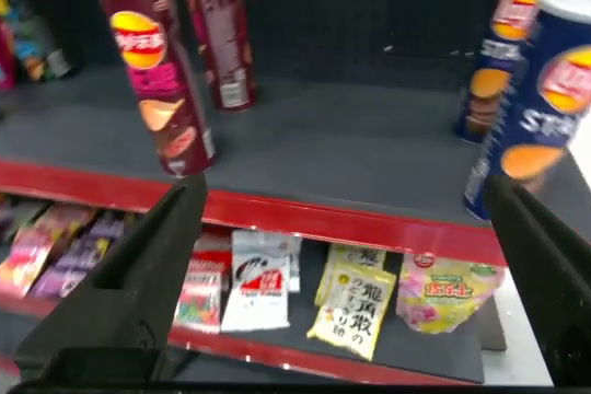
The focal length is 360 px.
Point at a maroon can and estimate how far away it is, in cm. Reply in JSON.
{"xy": [142, 18], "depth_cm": 29.6}
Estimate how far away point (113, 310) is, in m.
0.073
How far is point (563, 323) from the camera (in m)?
0.084
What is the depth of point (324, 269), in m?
0.806
